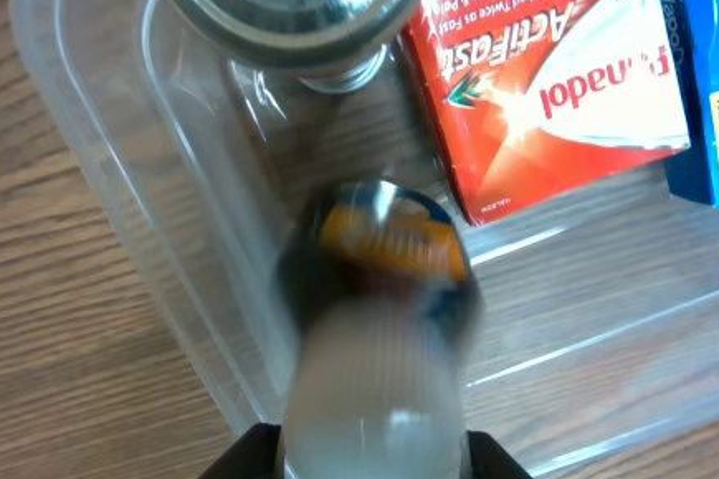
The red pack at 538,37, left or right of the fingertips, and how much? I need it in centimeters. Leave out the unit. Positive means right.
+4.8
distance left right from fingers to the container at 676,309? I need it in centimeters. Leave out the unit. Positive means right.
+12.7
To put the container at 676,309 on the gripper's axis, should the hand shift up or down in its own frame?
down
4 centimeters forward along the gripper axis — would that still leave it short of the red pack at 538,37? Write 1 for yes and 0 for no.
1
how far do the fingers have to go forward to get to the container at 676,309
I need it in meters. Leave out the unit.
0.117
